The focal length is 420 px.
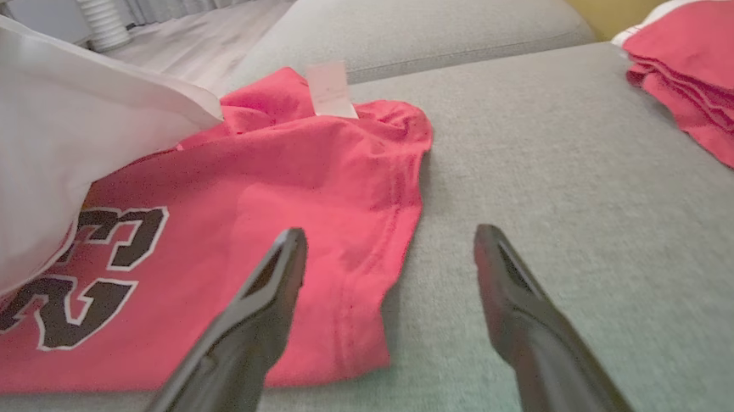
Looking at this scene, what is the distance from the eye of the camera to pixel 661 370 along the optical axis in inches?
5.28

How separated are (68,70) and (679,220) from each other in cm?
28.2

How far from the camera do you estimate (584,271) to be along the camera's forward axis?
0.550 ft

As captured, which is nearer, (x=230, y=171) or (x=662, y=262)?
(x=662, y=262)

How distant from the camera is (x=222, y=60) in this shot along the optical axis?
210.8cm

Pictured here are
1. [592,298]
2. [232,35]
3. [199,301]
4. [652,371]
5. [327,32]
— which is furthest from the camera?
[232,35]

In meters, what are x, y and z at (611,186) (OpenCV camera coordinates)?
(0.122, -0.010, 0.202)

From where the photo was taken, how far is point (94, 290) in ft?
0.71

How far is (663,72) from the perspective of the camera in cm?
23.8

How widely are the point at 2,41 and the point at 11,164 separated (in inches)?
2.06

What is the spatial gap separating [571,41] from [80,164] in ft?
1.83

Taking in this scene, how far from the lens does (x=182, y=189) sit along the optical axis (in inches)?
9.56

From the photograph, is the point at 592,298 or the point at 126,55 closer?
the point at 592,298

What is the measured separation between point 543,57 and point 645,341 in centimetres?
30.1

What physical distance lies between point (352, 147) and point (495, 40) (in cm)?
39.8

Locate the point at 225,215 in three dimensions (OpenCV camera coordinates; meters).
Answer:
(-0.073, 0.005, 0.217)

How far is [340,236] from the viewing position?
190mm

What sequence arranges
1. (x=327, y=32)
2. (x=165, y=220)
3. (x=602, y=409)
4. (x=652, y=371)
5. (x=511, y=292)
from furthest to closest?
(x=327, y=32) → (x=165, y=220) → (x=652, y=371) → (x=511, y=292) → (x=602, y=409)

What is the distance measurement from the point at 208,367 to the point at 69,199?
0.19 m

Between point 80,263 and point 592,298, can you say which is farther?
point 80,263

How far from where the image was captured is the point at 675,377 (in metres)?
0.13

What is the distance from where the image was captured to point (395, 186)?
215 mm

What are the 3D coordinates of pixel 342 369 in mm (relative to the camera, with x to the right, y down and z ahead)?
(-9, 58, 148)
